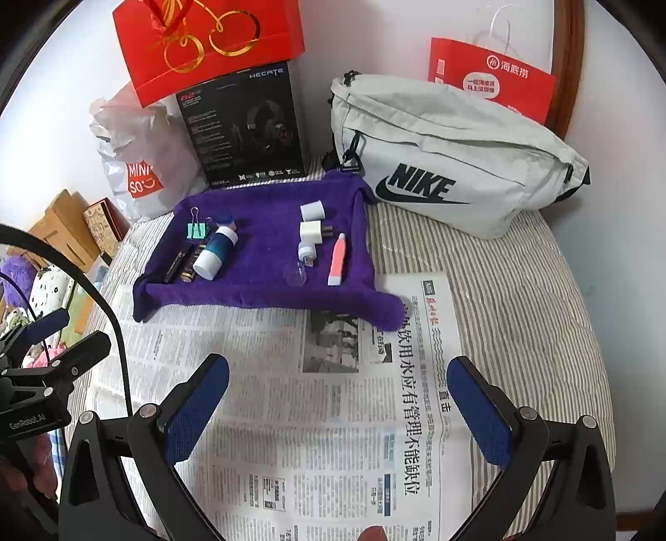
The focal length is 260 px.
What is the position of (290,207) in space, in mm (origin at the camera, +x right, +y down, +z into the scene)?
(-79, -126, 404)

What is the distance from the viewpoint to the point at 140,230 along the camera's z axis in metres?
0.438

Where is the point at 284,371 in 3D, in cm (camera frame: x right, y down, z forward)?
(-5.9, 9.6, 26.3)

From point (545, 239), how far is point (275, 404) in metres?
0.497

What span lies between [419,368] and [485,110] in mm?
358

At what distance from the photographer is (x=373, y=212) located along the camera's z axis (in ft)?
1.291

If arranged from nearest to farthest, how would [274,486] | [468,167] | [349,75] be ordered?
1. [274,486]
2. [468,167]
3. [349,75]

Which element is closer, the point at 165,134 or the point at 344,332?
the point at 344,332

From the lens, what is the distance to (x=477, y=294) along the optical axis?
297 millimetres

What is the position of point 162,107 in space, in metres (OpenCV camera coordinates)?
(-0.359, -0.360, 0.335)

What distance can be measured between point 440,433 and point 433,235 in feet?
0.892

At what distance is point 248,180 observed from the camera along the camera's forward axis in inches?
18.36

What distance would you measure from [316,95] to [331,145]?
0.119 meters

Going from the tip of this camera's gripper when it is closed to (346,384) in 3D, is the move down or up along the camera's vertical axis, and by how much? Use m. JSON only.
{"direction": "down", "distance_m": 0.069}

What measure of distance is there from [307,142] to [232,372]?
0.461 metres

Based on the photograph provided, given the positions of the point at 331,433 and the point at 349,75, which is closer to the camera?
the point at 331,433

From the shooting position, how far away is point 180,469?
0.625ft

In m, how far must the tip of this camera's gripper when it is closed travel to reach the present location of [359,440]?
0.142

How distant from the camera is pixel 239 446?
0.213 metres

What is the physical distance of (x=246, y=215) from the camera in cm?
40.8

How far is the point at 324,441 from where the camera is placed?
0.214 metres

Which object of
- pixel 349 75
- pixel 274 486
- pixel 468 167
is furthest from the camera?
pixel 349 75

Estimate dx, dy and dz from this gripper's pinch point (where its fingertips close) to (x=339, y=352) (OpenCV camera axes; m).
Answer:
(-0.001, 0.039, 0.143)

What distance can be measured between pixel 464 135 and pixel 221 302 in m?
0.393

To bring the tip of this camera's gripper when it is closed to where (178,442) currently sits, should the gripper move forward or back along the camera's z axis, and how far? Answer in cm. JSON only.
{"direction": "back", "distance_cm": 7.1}

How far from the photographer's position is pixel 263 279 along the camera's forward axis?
1.082ft

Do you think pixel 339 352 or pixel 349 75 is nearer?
pixel 339 352
